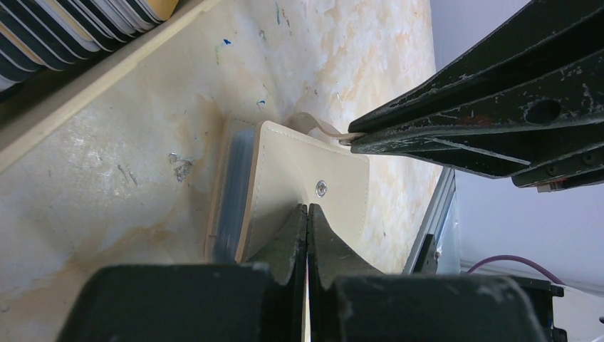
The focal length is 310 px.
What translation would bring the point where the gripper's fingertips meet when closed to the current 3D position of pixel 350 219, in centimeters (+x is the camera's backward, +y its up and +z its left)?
(-4.3, -1.1, -2.7)

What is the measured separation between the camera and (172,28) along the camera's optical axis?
7.4cm

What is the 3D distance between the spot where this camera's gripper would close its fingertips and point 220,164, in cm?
4.6

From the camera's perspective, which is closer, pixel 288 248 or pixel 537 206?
pixel 288 248

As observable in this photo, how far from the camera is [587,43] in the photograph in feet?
0.309

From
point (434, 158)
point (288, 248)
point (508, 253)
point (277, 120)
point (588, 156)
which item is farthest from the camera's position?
point (508, 253)

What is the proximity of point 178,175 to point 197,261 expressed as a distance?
1.54 inches

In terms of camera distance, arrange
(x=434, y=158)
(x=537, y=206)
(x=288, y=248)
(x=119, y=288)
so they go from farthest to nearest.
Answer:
(x=537, y=206) > (x=434, y=158) > (x=288, y=248) > (x=119, y=288)

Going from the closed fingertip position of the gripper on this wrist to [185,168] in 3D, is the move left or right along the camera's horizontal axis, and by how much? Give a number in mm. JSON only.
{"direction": "left", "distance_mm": 50}

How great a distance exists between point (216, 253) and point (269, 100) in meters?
0.084

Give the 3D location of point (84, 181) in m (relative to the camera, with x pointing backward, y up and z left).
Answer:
(-0.098, -0.003, 0.071)

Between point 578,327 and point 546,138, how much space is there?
0.280 m

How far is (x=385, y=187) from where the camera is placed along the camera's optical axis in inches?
12.62

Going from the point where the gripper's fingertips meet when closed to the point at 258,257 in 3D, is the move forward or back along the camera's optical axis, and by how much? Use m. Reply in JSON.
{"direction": "back", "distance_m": 0.065}

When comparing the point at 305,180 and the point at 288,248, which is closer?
the point at 288,248

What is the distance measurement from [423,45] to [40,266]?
1.466 ft

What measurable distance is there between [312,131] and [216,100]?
7.7 cm

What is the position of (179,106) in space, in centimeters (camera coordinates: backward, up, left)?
(-12.4, 2.6, 5.2)

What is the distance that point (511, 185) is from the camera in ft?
1.932

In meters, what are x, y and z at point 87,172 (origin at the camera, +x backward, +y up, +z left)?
(-0.098, 0.000, 0.071)

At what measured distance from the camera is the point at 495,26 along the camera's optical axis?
0.454 metres

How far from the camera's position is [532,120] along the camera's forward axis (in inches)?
3.90

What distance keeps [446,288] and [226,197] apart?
125 mm

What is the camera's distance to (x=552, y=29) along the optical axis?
0.313 ft

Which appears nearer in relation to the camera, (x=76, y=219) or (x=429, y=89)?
(x=76, y=219)

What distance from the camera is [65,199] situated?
0.094m

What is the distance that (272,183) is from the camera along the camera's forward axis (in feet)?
0.431
